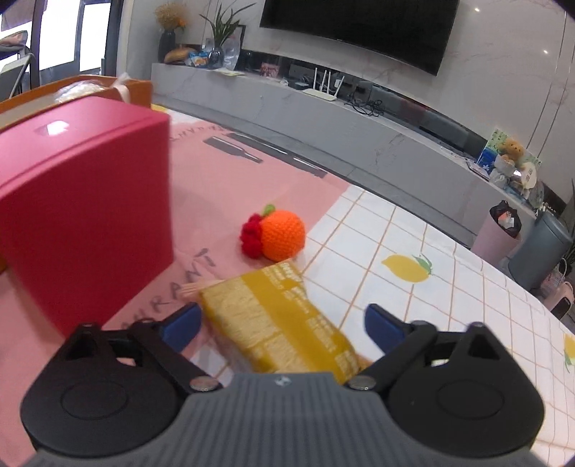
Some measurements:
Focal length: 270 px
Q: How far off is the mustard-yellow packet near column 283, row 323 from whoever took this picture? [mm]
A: Around 142 mm
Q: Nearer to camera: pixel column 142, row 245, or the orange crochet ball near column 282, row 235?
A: Pixel column 142, row 245
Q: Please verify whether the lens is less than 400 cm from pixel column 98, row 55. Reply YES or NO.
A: YES
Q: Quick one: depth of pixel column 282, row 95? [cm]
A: Around 145.4 cm
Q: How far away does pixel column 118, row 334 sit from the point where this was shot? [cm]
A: Around 7.7 cm
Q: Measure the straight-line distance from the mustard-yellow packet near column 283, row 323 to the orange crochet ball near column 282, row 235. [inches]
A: Around 3.2 in
